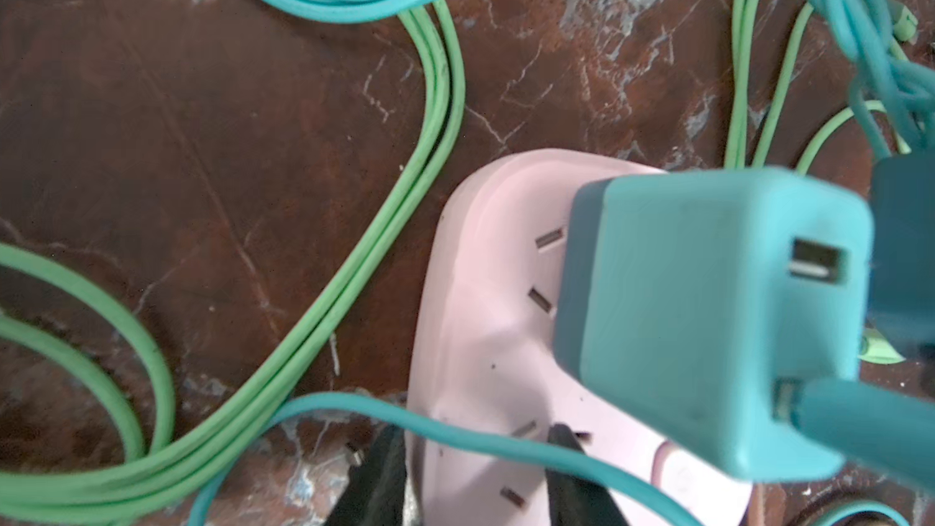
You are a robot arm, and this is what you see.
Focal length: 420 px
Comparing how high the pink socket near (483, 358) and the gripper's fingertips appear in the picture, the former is higher.
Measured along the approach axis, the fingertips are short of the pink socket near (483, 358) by 0.9 centimetres.
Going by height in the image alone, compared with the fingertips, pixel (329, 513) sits lower.
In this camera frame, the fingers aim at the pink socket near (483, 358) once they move up.
